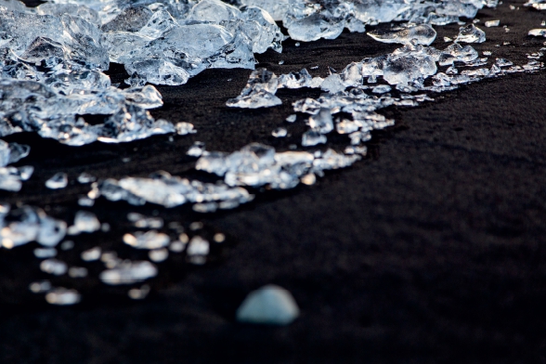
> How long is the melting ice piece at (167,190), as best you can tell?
173 millimeters
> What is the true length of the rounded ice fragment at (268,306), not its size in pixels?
55 millimeters
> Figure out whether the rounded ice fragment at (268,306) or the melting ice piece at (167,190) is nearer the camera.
the rounded ice fragment
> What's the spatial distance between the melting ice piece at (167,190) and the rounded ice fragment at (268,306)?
234 millimeters
